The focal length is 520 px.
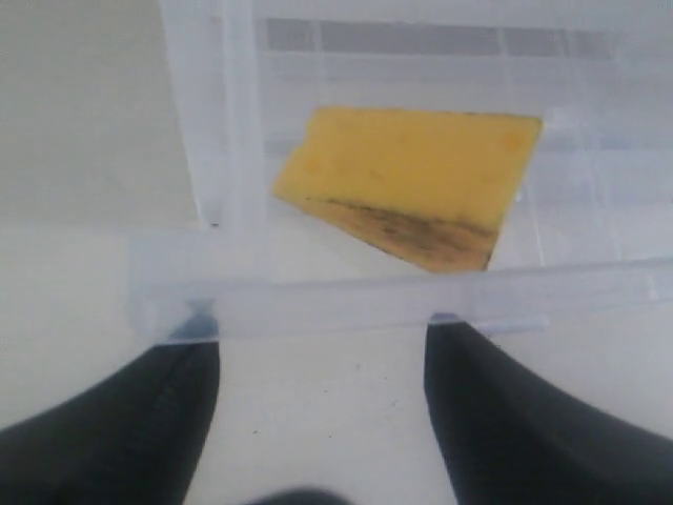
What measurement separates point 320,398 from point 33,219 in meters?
0.20

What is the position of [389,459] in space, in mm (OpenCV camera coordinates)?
(30, 125, 283)

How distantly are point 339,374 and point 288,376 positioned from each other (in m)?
0.03

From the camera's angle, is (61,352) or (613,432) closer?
(613,432)

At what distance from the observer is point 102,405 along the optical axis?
72 mm

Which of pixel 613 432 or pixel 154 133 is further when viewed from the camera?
pixel 154 133

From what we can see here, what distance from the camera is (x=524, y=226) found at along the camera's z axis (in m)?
0.35

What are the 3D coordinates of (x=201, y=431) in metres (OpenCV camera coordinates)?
(-0.026, 0.040, 0.104)

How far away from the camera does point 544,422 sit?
73mm

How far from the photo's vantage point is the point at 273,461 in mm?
276

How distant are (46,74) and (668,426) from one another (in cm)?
45.2

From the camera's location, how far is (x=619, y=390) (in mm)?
316

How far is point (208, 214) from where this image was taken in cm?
32.4

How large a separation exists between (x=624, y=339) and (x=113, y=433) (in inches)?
13.45

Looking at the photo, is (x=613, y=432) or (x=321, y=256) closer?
(x=613, y=432)

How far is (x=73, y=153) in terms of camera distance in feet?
1.09

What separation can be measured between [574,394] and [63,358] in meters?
0.29

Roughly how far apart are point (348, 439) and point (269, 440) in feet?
0.14

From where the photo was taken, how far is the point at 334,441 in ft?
0.93

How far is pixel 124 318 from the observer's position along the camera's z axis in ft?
0.97

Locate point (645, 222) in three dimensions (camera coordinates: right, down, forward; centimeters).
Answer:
(21.8, -0.5, 36.6)
